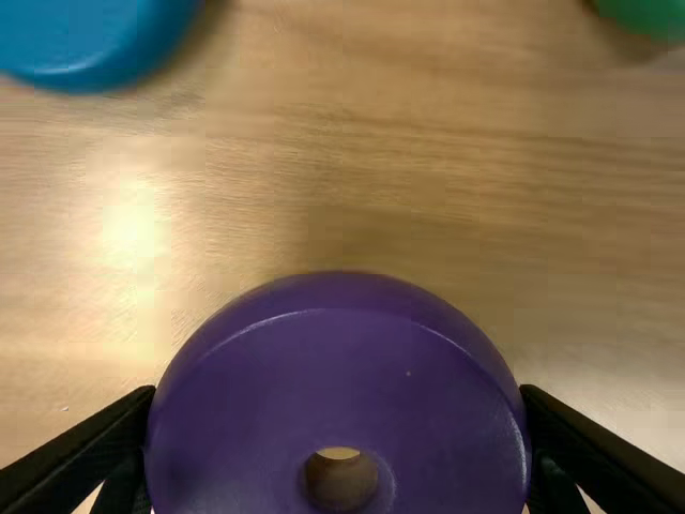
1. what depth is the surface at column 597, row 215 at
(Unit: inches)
4.8 inches
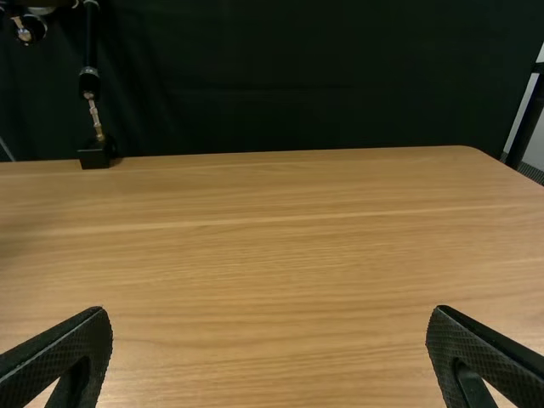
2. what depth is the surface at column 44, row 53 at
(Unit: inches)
23.3 inches
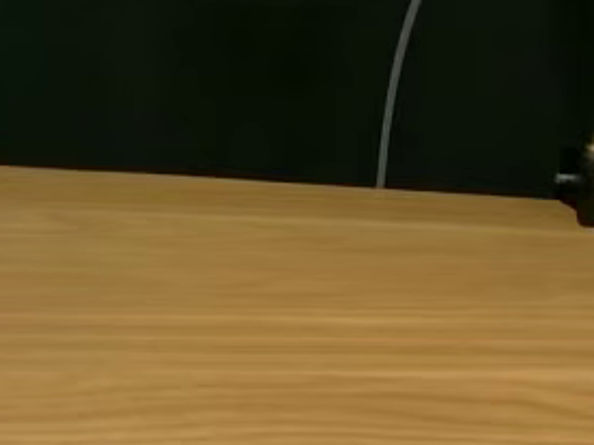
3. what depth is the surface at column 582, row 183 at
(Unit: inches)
23.8 inches
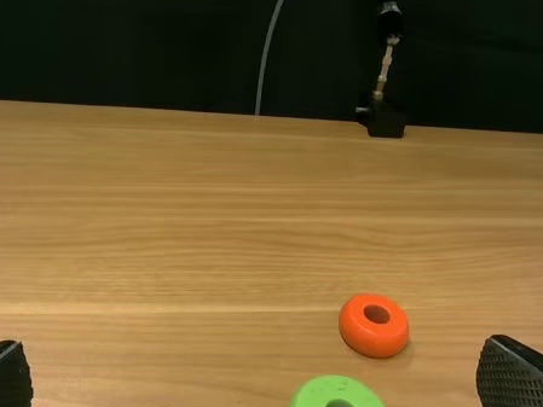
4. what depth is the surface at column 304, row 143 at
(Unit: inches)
22.2 inches
